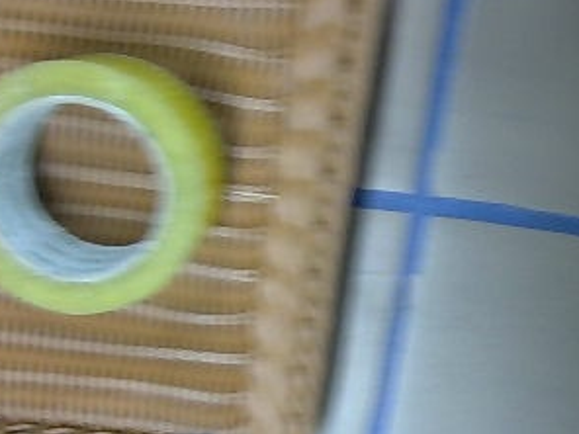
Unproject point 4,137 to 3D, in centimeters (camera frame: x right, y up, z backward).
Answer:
(-12.3, 3.4, -42.3)

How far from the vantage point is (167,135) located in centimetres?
39.6

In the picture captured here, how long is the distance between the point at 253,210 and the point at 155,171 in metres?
0.05

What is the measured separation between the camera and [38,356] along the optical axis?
1.593 feet

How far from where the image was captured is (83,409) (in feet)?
1.61

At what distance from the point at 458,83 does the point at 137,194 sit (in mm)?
164

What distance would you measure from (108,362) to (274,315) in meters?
0.10

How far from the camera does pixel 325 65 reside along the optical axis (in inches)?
15.27

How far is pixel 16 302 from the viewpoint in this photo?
48.0 cm

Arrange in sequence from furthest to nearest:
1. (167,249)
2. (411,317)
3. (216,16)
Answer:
(411,317) > (216,16) > (167,249)

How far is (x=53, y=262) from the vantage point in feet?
1.42

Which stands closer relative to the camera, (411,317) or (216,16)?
(216,16)

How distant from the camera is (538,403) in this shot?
470 mm

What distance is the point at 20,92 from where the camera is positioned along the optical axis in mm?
401

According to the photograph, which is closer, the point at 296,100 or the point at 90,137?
the point at 296,100

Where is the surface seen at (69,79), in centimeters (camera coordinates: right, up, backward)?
(-9.0, 5.7, -39.8)

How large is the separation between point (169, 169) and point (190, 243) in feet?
0.11

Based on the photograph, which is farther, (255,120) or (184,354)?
(184,354)

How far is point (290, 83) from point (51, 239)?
0.14 m

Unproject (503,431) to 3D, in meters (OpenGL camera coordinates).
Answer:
(0.113, -0.114, -0.476)

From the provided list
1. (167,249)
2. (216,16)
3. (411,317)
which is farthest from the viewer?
(411,317)

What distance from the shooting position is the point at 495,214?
0.45 metres
